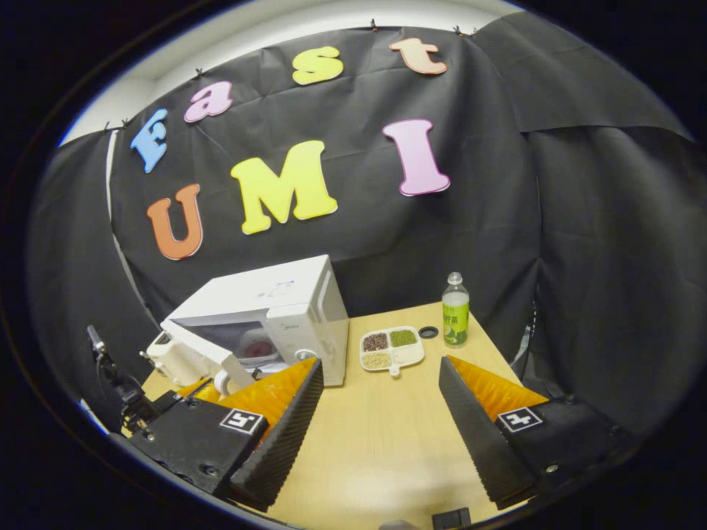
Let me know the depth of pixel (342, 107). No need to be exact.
The camera is separated from pixel (342, 107) by 67 cm.
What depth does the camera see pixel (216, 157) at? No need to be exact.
Measured from the camera, pixel (216, 157) is 71 cm away.
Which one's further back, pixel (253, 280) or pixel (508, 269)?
Of pixel (253, 280) and pixel (508, 269), the more remote from the camera is pixel (508, 269).
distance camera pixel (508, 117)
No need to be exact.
Looking through the camera, pixel (508, 117) is about 57 cm away.
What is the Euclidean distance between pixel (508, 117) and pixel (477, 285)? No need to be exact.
Pixel (508, 117) and pixel (477, 285) are 79 cm apart.
